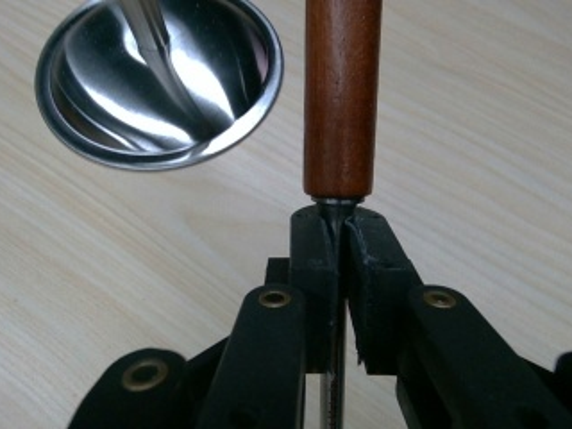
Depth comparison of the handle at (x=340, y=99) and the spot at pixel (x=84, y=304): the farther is the spot at pixel (x=84, y=304).
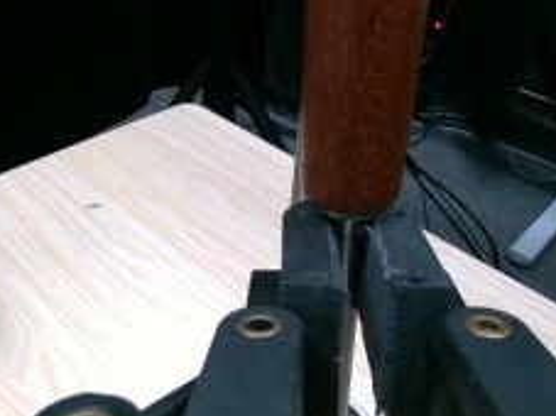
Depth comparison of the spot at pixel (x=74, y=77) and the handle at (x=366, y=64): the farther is the spot at pixel (x=74, y=77).
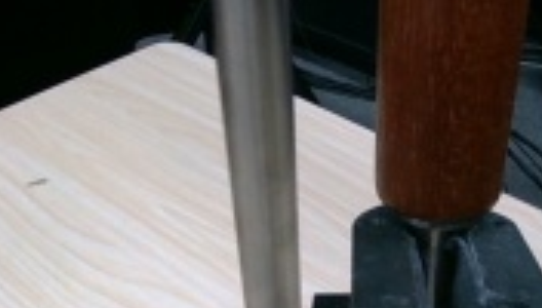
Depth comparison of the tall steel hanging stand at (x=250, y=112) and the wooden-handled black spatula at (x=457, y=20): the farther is the tall steel hanging stand.
